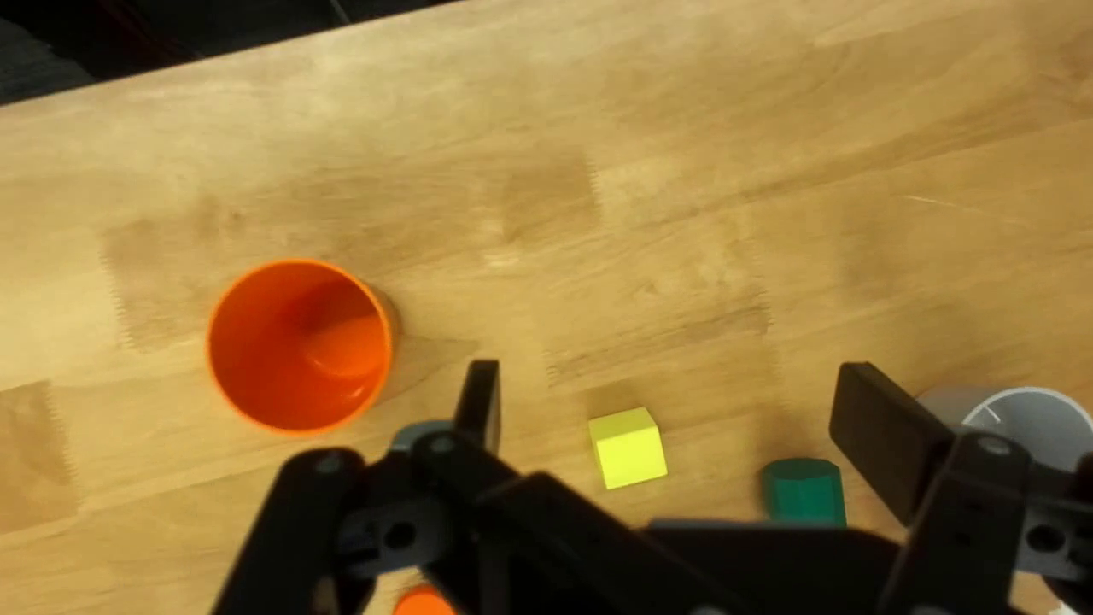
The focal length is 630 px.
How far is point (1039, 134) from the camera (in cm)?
37.0
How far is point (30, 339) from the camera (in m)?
0.339
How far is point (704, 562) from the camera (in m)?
0.086
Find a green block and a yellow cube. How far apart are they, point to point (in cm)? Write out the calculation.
Green block: at (804, 492), depth ≈ 33.2 cm
Yellow cube: at (631, 451), depth ≈ 33.2 cm
Offset across the image ≈ 9.4 cm
Depth offset = 33.2 - 33.2 = 0.0 cm
Total distance = √(offset across the image² + depth offset²) = √(9.4² + 0.0²) = 9.4 cm
